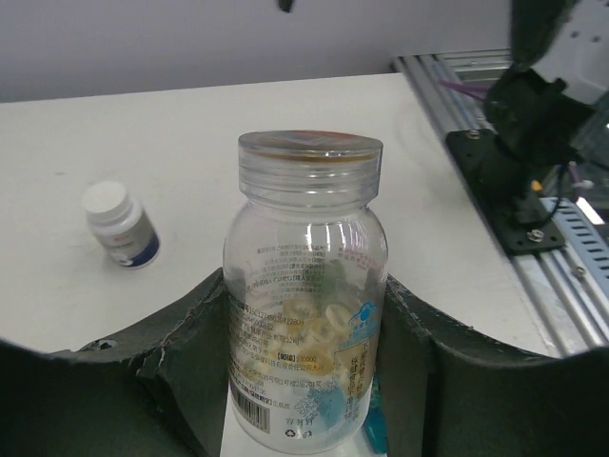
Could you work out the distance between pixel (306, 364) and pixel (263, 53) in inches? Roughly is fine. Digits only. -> 23
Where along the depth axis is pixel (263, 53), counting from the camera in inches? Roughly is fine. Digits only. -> 24
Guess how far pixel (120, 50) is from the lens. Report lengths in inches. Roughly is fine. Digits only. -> 22
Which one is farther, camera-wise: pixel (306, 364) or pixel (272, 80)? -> pixel (272, 80)
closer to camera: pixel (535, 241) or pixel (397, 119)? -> pixel (535, 241)
